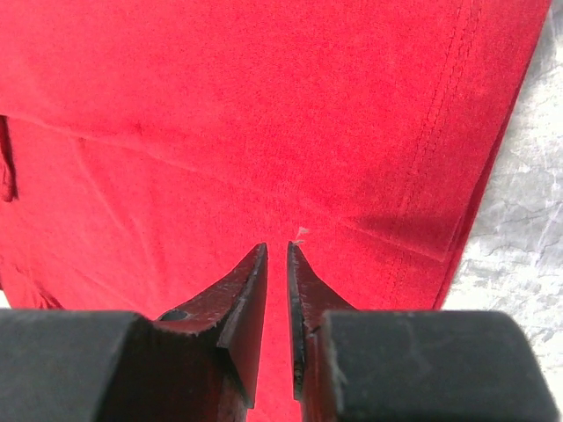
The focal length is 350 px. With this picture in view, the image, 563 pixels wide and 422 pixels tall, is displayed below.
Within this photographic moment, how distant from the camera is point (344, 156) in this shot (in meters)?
0.17

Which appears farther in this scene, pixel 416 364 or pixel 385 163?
pixel 385 163

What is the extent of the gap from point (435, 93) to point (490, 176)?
40 millimetres

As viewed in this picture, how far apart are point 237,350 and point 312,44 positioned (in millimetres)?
131

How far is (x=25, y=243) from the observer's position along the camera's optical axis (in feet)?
1.34

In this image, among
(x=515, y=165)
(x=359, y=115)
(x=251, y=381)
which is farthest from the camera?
(x=359, y=115)

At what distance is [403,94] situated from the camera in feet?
0.47

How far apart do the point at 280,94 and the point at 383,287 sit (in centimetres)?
11.2

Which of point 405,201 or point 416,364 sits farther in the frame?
point 405,201

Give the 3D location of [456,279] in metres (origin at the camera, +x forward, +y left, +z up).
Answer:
(0.161, -0.079, -0.033)

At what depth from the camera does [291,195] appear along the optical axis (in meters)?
0.19

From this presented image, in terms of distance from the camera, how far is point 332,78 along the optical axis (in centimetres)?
15.4

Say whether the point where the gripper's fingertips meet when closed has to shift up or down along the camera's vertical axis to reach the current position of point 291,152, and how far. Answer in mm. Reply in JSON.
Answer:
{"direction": "up", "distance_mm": 48}

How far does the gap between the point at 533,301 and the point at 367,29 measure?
0.441 feet

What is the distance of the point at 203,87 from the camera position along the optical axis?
19.3 cm

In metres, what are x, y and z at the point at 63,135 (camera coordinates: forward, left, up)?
(0.283, 0.185, 0.060)

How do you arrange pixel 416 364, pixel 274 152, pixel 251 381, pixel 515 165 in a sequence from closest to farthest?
1. pixel 416 364
2. pixel 251 381
3. pixel 515 165
4. pixel 274 152

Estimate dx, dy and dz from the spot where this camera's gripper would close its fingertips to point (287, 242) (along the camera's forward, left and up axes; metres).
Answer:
(0.053, -0.005, -0.001)

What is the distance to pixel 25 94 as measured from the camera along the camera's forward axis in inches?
11.39

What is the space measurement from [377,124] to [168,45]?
128 mm

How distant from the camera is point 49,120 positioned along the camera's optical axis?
0.931ft

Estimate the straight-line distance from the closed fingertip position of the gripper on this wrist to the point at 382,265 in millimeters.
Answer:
60

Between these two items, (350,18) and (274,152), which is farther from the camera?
(274,152)

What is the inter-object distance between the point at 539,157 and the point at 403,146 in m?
0.05

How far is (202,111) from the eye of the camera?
0.655 ft

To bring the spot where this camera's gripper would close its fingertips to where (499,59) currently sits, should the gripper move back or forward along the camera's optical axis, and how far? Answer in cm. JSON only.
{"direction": "back", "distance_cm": 2.8}

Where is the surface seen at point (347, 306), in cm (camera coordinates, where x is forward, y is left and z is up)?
(8.4, -1.5, -2.4)
